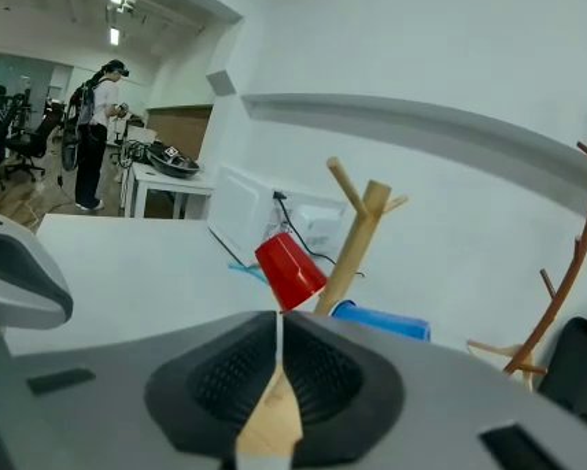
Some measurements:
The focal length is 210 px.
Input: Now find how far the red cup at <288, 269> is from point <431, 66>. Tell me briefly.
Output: Straight-line distance, point <431, 66> to the red cup at <288, 269>: 0.97 m.
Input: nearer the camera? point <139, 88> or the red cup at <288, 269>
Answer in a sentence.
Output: Between point <139, 88> and the red cup at <288, 269>, the one closer to the camera is the red cup at <288, 269>.
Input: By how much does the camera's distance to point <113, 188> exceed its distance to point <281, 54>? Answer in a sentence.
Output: With point <281, 54> set to zero depth, point <113, 188> sits at 1.28 m.
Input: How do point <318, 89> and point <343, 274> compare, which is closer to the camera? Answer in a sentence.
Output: Weighing point <318, 89> against point <343, 274> for camera distance, the nearer is point <343, 274>.
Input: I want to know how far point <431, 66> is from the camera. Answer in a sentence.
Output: Point <431, 66> is at a depth of 0.58 m.
